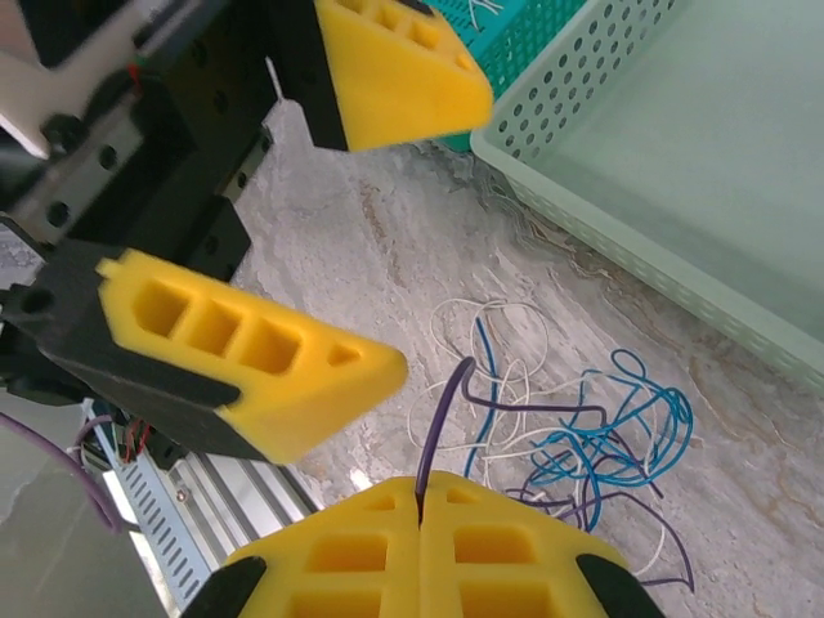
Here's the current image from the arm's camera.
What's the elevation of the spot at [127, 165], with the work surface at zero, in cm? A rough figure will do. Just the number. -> 27
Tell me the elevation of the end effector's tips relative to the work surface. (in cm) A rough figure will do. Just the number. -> 24
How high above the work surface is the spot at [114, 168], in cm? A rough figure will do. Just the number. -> 27
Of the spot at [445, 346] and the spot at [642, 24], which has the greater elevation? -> spot at [642, 24]
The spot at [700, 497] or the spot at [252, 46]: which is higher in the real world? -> spot at [252, 46]
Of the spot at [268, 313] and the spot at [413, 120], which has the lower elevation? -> spot at [413, 120]
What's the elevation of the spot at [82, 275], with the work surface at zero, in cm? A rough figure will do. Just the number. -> 28
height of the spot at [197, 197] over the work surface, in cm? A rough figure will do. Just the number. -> 25
